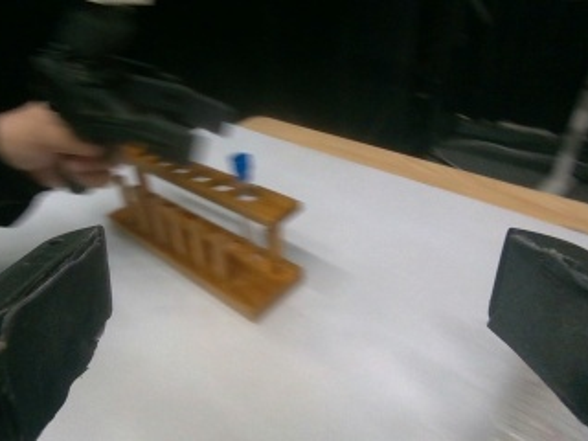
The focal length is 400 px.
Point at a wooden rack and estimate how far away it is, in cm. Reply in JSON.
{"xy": [241, 271], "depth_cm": 36.5}
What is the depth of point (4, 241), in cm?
46.8
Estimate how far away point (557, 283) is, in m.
0.074
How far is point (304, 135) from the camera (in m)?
0.686
